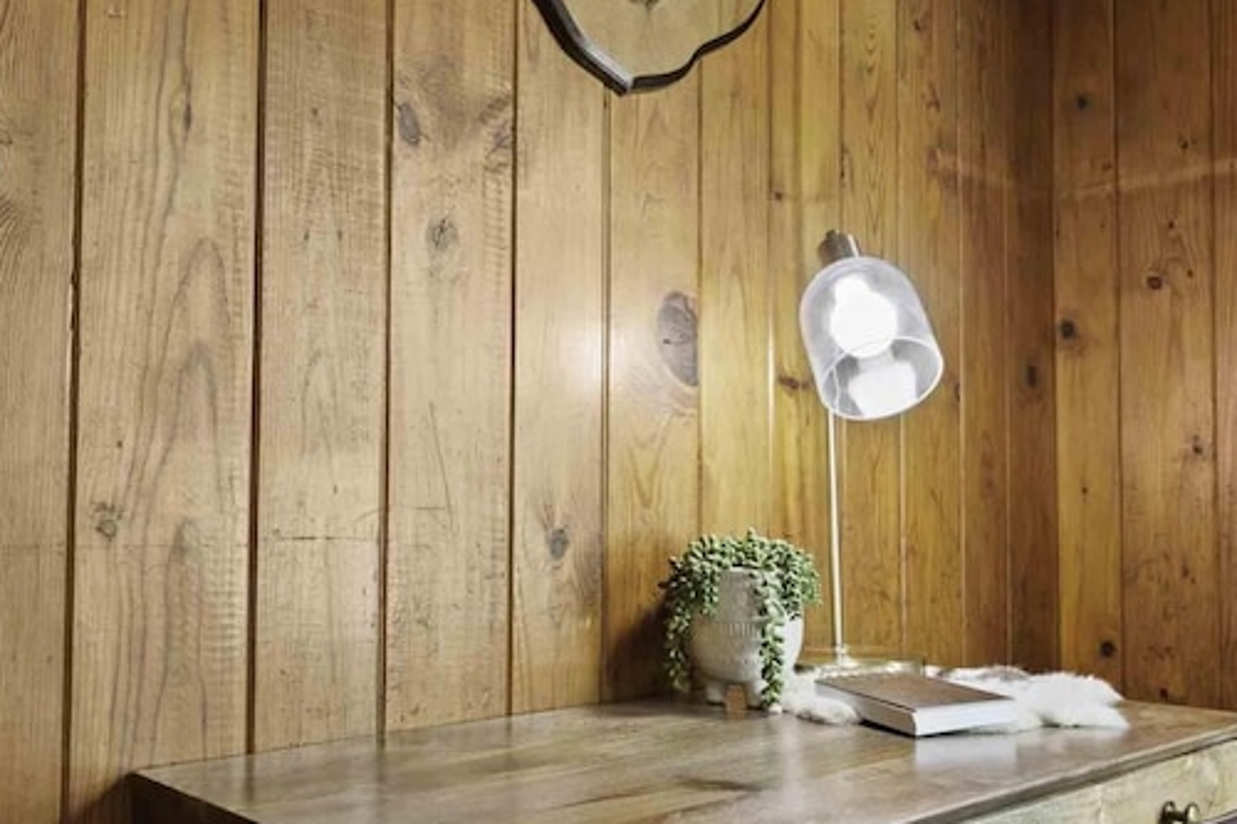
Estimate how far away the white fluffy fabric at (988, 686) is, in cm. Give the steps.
Endpoints: (785, 692), (1122, 701)
Real span ≈ 33.9 cm
Apparent span = √((1122 - 785)² + (701 - 692)²) = 337 px
Focal length ≈ 1460 px
Depth = focal length · real span / apparent span = 1460 · 33.9 / 337 = 146.9 cm
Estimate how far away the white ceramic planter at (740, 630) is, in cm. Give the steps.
Endpoints: (748, 576), (748, 704)
Real span ≈ 13.4 cm
Apparent span = 704 - 576 = 128 px
Depth = focal length · real span / apparent span = 1460 · 13.4 / 128 = 152.8 cm
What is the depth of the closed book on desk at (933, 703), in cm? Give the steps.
Endpoints: (818, 688), (1018, 710)
Real span ≈ 19.2 cm
Apparent span = √((1018 - 818)² + (710 - 688)²) = 201 px
Depth = focal length · real span / apparent span = 1460 · 19.2 / 201 = 139.5 cm
